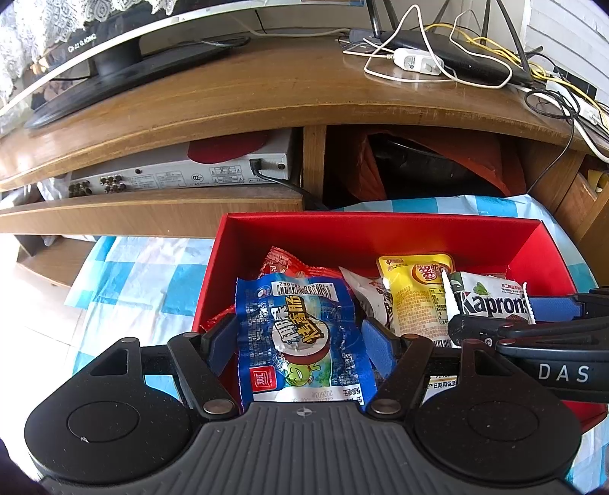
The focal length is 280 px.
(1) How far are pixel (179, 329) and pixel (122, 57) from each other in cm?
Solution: Best guess: 54.1 centimeters.
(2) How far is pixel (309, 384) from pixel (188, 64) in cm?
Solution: I get 42.3 centimeters.
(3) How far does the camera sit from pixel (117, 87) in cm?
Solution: 29.0 centimeters, roughly.
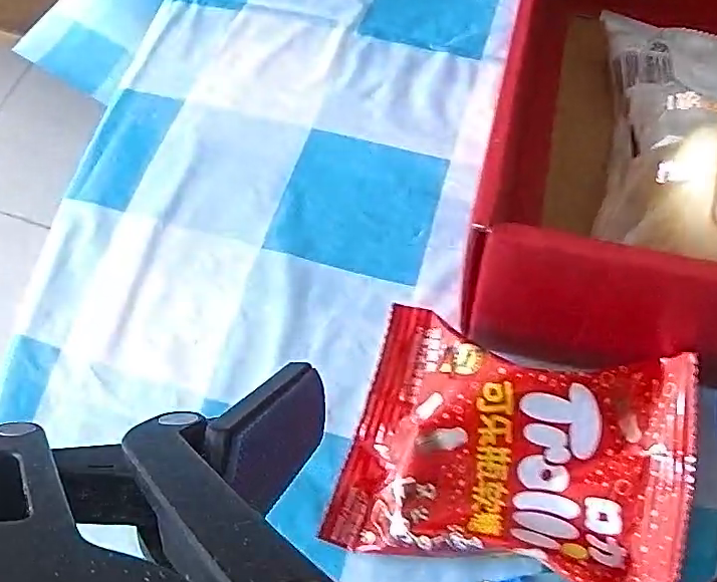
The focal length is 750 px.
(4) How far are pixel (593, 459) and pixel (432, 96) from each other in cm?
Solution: Best guess: 15.9 centimeters.
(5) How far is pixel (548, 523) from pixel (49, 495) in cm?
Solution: I get 15.2 centimeters.
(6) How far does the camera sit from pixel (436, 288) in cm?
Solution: 25.2 centimeters, roughly.
